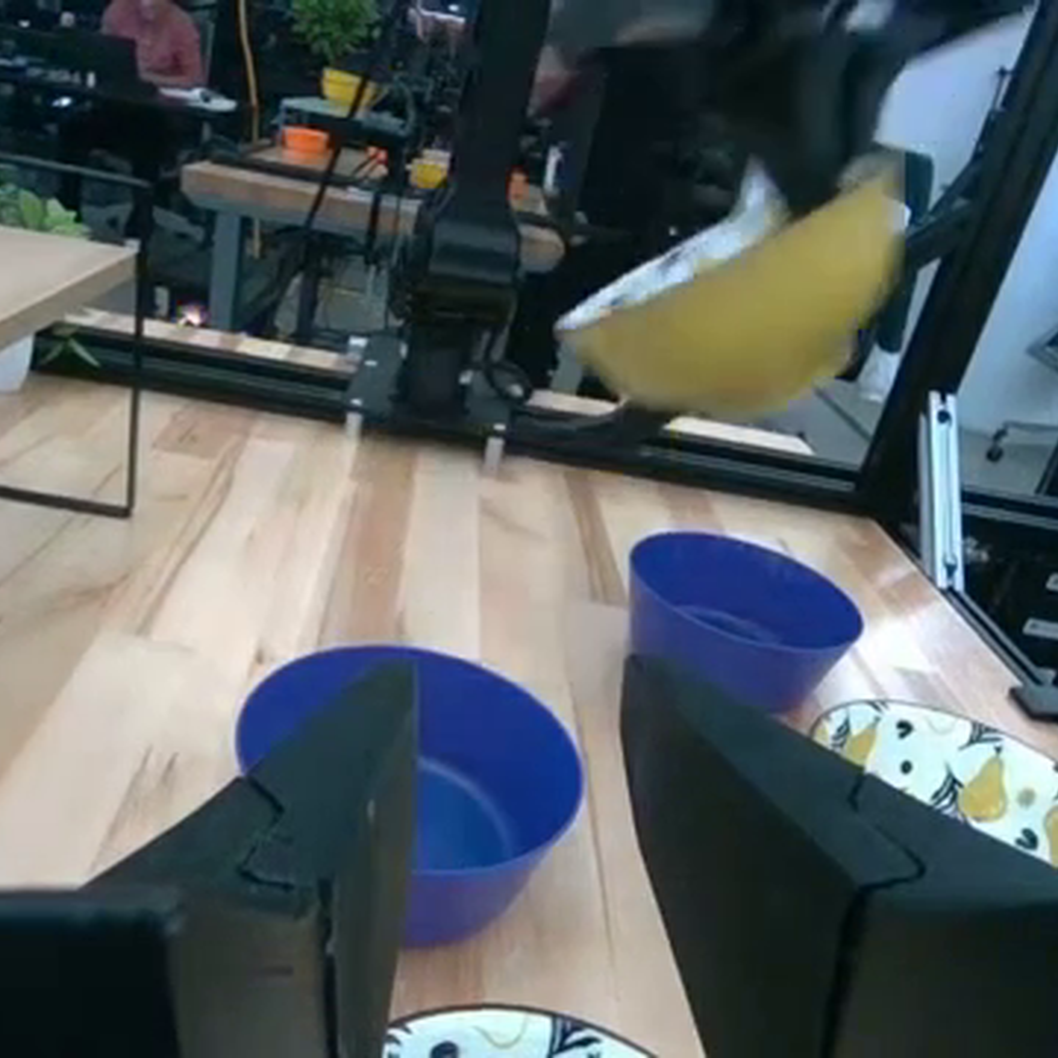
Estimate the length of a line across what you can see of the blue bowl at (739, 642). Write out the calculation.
True size ≈ 12.0 cm
Edges: (634, 570), (835, 660)
Apparent size = √((835 − 634)² + (660 − 570)²) = 220 px
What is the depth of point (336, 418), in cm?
75.9
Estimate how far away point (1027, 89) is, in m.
0.623
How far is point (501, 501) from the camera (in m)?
0.676
